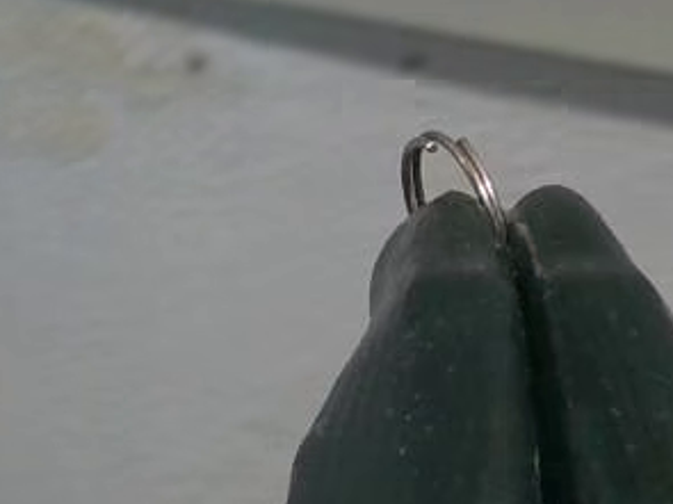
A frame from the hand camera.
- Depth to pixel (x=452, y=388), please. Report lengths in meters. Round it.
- I'd estimate 0.06 meters.
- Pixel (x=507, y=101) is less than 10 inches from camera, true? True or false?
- True
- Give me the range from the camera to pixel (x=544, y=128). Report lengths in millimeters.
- Around 173 millimeters.
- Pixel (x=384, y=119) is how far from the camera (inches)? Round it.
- I'd say 7 inches.
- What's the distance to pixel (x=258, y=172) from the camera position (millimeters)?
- The camera is 209 millimeters from pixel (x=258, y=172).
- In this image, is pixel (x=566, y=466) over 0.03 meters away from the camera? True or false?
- True
